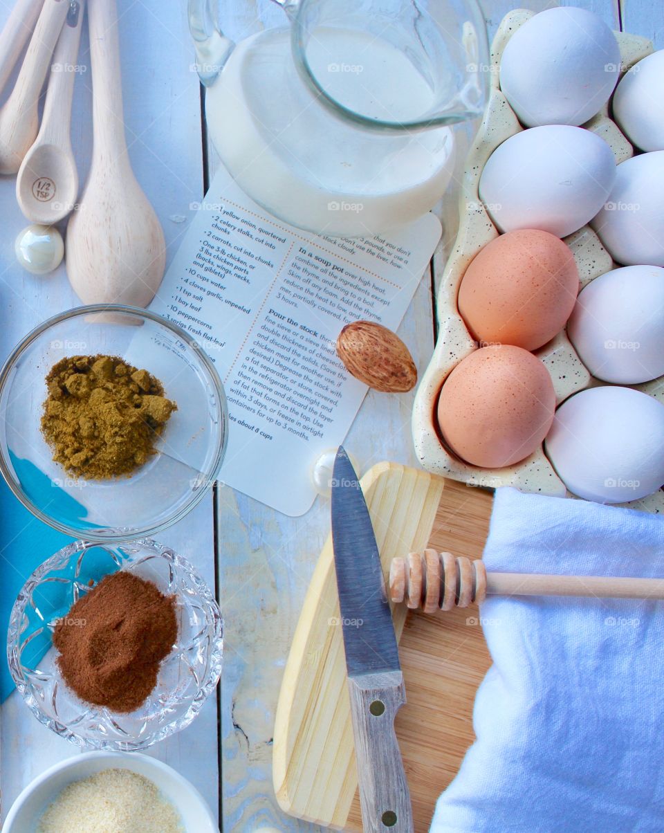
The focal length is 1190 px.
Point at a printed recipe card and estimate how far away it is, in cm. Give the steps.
Location: (285, 330)
Opposite edges: (275, 507), (290, 227)
Size in pixels = √((290 − 275)² + (507 − 227)²) = 280 px
Real size ≈ 12.3 cm
Depth = focal length × real size / size in pixels = 1190 × 12.3 / 280 = 52.3 cm
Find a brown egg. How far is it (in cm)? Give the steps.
Location: (496, 407)
Opposite edges: (463, 459), (530, 353)
Size in pixels = √((530 − 463)² + (459 − 353)²) = 125 px
Real size ≈ 5.0 cm
Depth = focal length × real size / size in pixels = 1190 × 5.0 / 125 = 47.6 cm
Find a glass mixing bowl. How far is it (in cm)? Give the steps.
Location: (173, 672)
Opposite edges: (10, 625), (220, 666)
Size in pixels = √((220 − 10)² + (666 − 625)²) = 214 px
Real size ≈ 8.8 cm
Depth = focal length × real size / size in pixels = 1190 × 8.8 / 214 = 48.9 cm
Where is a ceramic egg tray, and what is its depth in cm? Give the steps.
Location: (454, 276)
Opposite edges: (492, 484), (533, 13)
Size in pixels = √((533 − 492)² + (484 − 13)²) = 473 px
Real size ≈ 20.0 cm
Depth = focal length × real size / size in pixels = 1190 × 20.0 / 473 = 50.3 cm
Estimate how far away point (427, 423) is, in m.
0.50
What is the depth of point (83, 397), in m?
0.48
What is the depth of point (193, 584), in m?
0.50
